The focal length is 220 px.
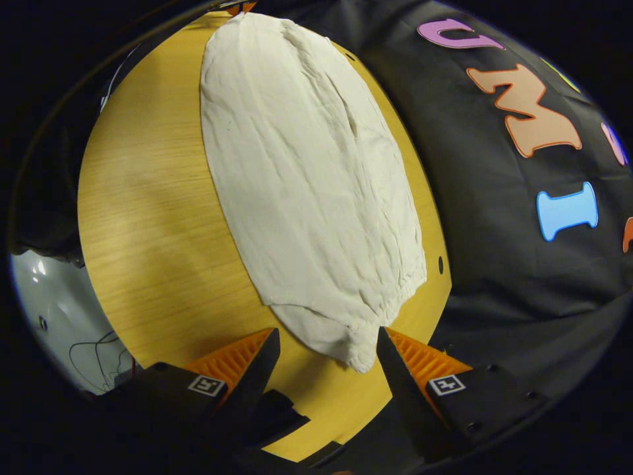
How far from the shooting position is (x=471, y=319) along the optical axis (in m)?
0.620

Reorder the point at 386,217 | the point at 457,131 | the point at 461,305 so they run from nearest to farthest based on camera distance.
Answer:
the point at 386,217 → the point at 457,131 → the point at 461,305

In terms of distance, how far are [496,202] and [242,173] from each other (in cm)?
66.0

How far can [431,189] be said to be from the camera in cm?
60.9

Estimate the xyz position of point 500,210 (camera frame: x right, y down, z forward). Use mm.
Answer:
(541, -98, 442)

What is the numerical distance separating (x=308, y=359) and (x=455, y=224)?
0.648 meters

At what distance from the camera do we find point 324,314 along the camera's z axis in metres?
0.172

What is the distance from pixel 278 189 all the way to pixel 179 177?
8.0 cm

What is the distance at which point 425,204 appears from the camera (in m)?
0.508

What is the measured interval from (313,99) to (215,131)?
6.20 inches

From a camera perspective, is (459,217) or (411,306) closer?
(411,306)

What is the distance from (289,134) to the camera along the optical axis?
18.5cm

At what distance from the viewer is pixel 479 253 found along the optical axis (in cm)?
53.7

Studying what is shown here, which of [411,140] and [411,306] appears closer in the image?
[411,306]

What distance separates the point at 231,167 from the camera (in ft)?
0.467

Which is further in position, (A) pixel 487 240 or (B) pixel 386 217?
(A) pixel 487 240

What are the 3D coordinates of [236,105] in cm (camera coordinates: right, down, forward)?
(-7.3, -13.3, 14.3)

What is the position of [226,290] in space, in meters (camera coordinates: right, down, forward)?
(-0.060, 0.039, 0.127)

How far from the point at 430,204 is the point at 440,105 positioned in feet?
1.258

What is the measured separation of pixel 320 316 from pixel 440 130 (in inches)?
26.87

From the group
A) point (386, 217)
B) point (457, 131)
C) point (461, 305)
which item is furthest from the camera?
point (461, 305)

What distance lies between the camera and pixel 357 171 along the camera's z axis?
254 mm

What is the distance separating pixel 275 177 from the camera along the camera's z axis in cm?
16.5
